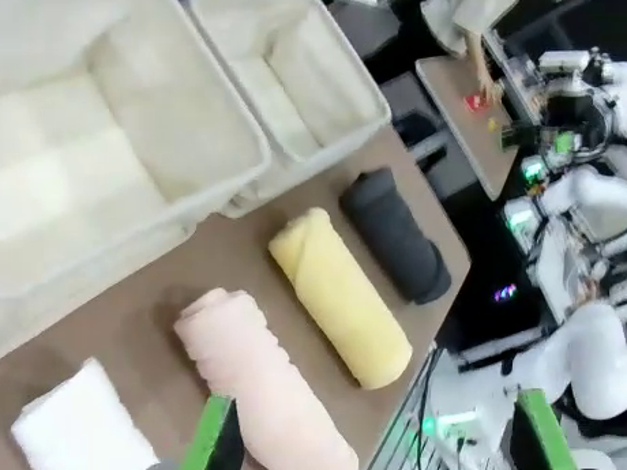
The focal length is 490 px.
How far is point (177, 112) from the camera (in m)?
0.408
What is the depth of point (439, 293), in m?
0.729
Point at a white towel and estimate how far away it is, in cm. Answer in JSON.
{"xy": [78, 437], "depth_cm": 24.5}
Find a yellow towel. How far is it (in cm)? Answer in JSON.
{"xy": [333, 288], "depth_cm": 52.9}
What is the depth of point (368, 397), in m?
0.588
